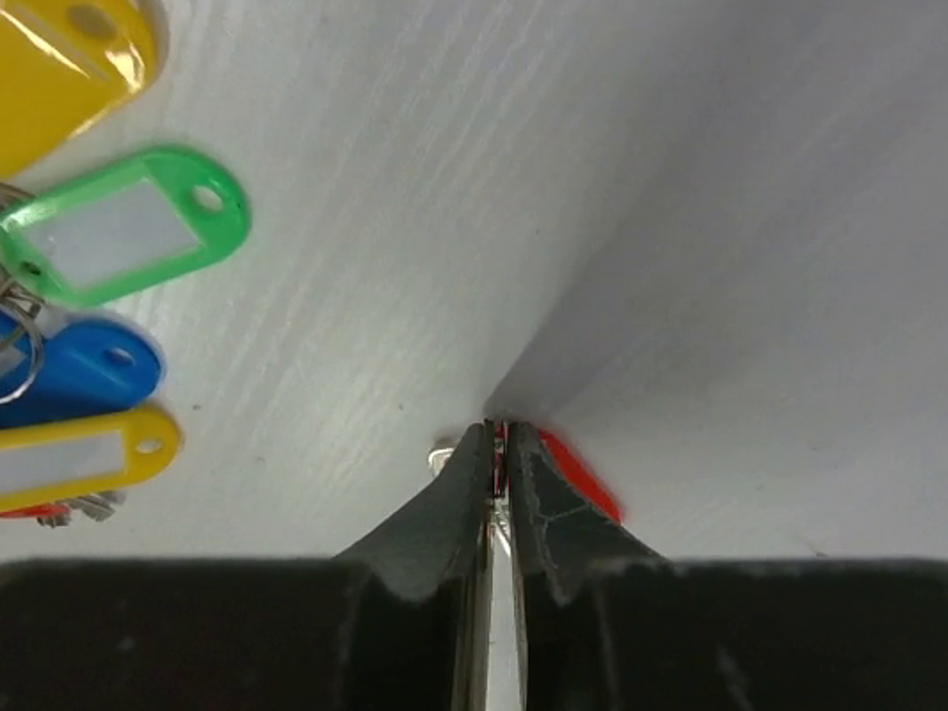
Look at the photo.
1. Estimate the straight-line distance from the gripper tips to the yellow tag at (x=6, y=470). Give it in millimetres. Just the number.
106
